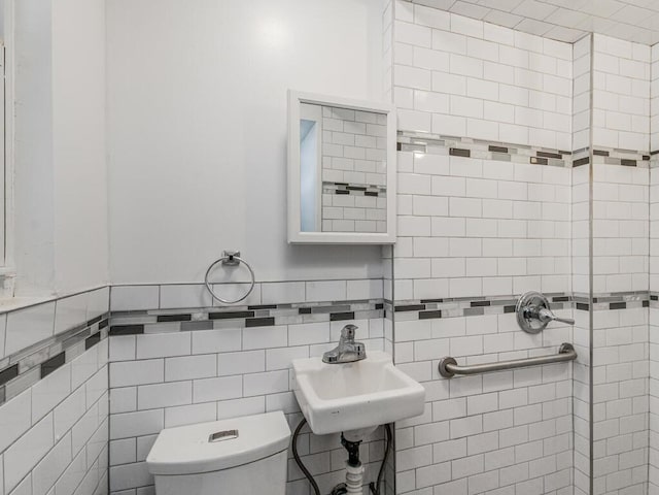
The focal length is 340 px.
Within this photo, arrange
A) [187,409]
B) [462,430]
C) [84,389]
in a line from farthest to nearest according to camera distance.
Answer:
[462,430], [187,409], [84,389]

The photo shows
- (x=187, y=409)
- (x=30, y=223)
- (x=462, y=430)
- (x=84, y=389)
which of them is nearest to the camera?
(x=30, y=223)

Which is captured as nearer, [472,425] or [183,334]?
[183,334]

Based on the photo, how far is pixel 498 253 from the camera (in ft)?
5.14

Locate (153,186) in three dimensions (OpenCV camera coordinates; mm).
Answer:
(-649, -226, 1251)

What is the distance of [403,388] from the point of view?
46.8 inches

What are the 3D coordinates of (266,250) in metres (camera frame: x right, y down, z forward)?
(-0.25, 0.01, 1.36)

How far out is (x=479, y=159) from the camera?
60.4 inches

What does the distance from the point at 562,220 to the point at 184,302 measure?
1787 millimetres

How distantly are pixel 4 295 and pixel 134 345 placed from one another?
495 mm

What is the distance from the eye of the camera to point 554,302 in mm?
1672

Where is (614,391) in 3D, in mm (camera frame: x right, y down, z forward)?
(1383, 698, 1645)

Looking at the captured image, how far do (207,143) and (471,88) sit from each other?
1.17m

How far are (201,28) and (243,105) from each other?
0.32m

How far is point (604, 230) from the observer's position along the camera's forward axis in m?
1.65

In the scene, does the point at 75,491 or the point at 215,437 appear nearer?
the point at 75,491

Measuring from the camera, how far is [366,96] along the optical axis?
150 cm

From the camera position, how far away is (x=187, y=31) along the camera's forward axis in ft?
4.22

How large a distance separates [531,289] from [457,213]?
54 cm

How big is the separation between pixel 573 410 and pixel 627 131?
4.67 feet

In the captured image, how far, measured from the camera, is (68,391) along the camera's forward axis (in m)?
0.91

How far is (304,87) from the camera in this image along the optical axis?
1417 mm

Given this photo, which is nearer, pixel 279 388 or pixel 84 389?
pixel 84 389
